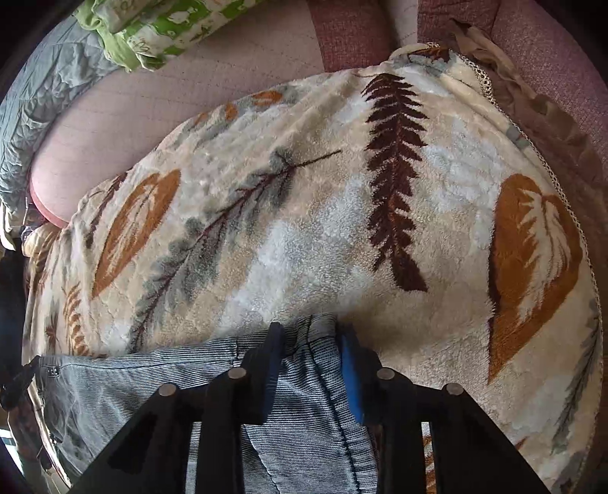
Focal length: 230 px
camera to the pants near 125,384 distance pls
About 13.8cm from the camera.
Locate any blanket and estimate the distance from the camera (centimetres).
342,212, 14.1cm
